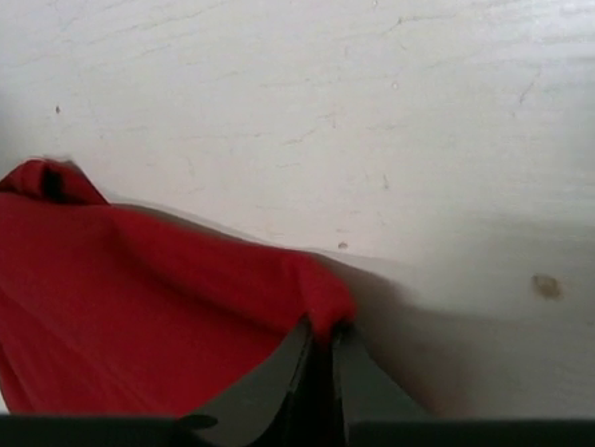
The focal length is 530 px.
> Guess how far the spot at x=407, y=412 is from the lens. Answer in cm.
7.7
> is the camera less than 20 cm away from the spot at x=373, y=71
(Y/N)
Y
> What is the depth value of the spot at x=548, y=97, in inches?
3.7
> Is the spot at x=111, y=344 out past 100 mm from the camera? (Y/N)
Y
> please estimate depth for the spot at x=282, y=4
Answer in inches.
5.1
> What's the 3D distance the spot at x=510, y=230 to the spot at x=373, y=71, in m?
0.046
